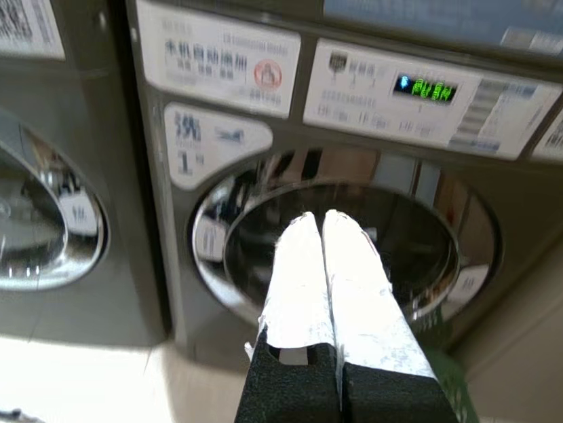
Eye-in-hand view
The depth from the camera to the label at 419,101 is 52.2 centimetres.
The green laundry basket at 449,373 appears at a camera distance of 102.6 centimetres.
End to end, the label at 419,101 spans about 28.3 centimetres.
